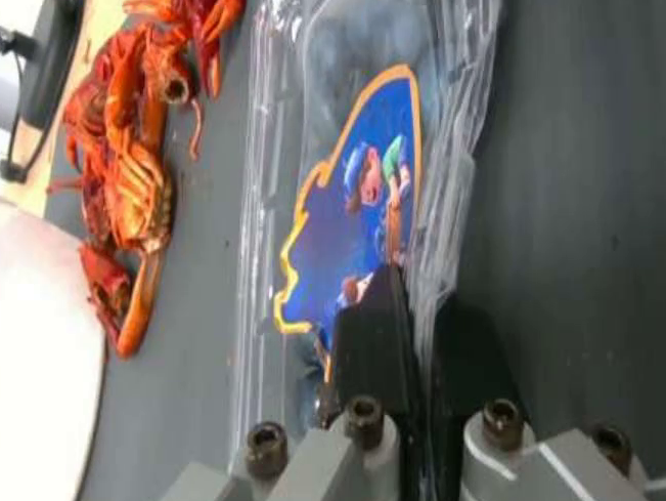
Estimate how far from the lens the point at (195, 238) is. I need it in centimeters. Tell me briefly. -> In this image, the depth of the point at (195, 238) is roughly 27.9 cm.
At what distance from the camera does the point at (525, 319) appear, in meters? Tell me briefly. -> Relative to the camera, the point at (525, 319) sits at a depth of 0.130 m.
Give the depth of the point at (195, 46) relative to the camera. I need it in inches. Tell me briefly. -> The estimated depth of the point at (195, 46) from the camera is 11.1 in.
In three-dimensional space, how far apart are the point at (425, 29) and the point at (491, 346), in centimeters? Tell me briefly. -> Taking depth into account, the point at (425, 29) and the point at (491, 346) are 8.0 cm apart.
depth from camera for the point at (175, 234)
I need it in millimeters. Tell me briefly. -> Relative to the camera, the point at (175, 234) sits at a depth of 298 mm.
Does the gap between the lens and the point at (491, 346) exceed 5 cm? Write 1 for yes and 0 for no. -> 1
